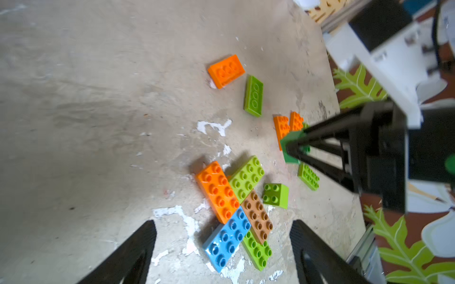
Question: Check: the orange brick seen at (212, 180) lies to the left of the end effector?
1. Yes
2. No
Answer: 1.

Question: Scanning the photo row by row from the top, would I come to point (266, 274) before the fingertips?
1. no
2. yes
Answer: 1.

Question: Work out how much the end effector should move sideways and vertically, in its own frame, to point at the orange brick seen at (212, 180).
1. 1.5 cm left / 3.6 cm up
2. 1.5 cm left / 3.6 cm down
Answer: 2.

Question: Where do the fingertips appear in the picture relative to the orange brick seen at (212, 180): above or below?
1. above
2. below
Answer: 2.

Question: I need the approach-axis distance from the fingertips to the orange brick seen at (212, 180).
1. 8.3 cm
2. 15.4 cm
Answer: 1.

